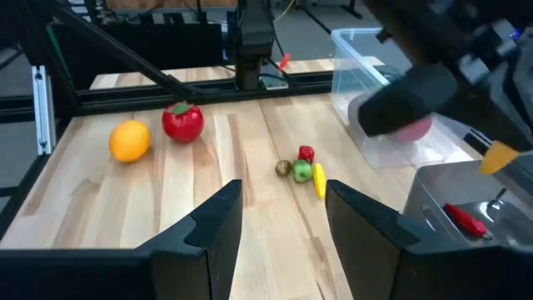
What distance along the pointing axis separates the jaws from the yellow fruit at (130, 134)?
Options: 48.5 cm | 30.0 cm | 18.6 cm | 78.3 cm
30.0 cm
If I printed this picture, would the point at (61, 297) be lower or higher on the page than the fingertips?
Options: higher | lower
lower
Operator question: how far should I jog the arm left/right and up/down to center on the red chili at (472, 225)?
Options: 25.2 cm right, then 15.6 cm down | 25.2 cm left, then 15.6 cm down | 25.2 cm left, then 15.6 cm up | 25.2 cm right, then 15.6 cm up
25.2 cm right, then 15.6 cm down
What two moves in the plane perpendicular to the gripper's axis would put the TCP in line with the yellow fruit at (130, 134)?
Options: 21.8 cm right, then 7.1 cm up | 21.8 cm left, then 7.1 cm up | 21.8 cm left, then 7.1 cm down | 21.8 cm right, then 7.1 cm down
21.8 cm left, then 7.1 cm down
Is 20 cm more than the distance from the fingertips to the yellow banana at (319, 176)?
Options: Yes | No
No
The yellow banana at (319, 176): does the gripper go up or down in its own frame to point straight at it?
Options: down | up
down
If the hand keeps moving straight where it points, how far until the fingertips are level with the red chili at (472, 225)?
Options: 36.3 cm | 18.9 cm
18.9 cm
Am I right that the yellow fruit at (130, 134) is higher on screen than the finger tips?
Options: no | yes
yes
